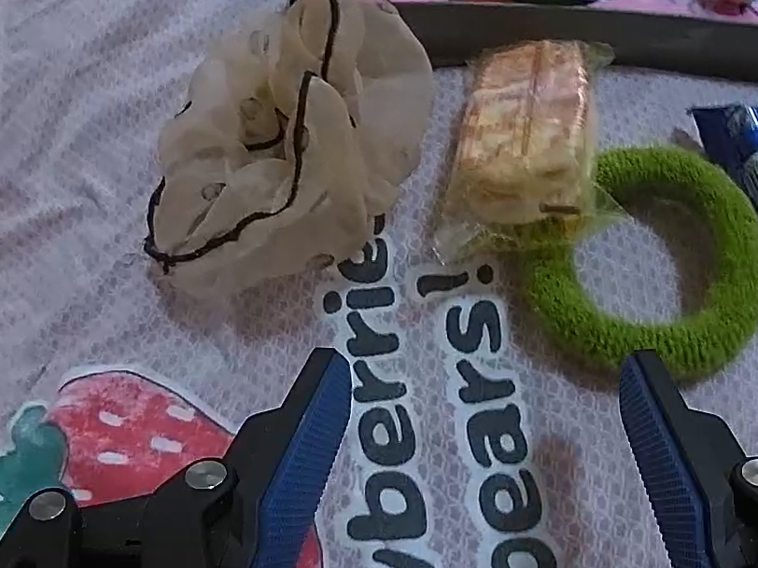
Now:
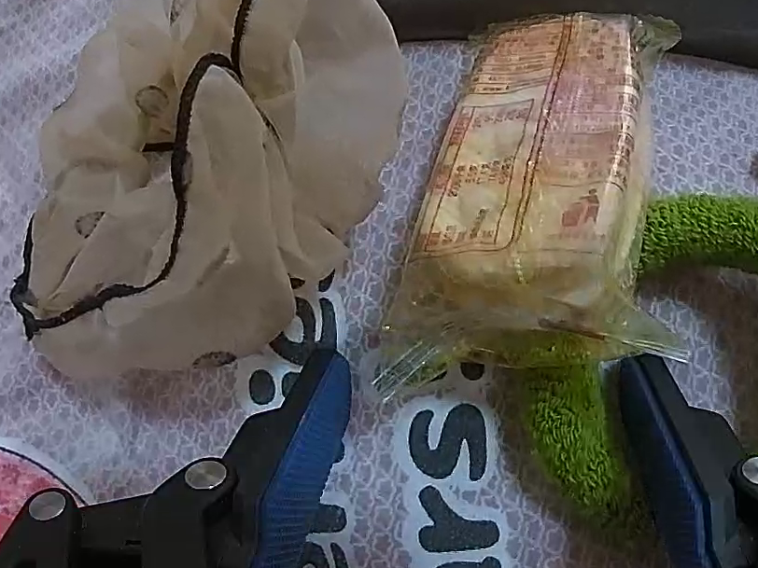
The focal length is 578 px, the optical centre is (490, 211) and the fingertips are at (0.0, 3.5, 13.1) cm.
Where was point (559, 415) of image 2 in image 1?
[551, 279]
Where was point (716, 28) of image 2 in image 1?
[643, 45]
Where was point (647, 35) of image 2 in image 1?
[591, 55]
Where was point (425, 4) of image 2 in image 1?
[430, 40]
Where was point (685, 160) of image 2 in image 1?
[623, 135]
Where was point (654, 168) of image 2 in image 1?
[601, 140]
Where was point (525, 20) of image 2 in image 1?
[508, 45]
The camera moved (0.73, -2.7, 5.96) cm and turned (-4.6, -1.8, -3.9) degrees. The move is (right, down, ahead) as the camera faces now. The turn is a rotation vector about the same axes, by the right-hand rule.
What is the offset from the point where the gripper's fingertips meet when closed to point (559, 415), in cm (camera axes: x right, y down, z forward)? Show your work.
Same point in image 1: (551, 279)
Lens distortion: small
With the camera's turn undone = (551, 279) rotated by (4.6, 1.8, 3.9) degrees = (566, 237)
Parallax in y = 237 - 415 = -178 px
Pixels from centre = 237 - 211 = 26 px
Depth = (focal length × move down - pixels from centre × move ahead) / parallax = (578 × (-2.7) - 26 × 5.96) / (-178) = (-1560.6 - 154.96) / (-178) = -1715.56 / (-178) = 9.6 cm
Right of the camera ≈ 1.2 cm
Down from the camera ≈ 3.6 cm
Offset = (right, down, depth) - fingertips = (1.2, 3.6, 9.6) - (0.0, 3.5, 13.1) = (1.2, 0.1, -3.5) cm
Is that point where the fingertips would close? maybe
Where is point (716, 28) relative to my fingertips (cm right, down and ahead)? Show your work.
Same point in image 1: (643, 45)
Lens distortion: too large to triangulate
Depth by eye ≈ 15.0 cm
Right of the camera ≈ 6.4 cm
Down from the camera ≈ -5.2 cm
Offset = (right, down, depth) - fingertips = (6.4, -5.2, 15.0) - (0.0, 3.5, 13.1) = (6.4, -8.7, 1.9) cm
Is that point where the fingertips would close? no
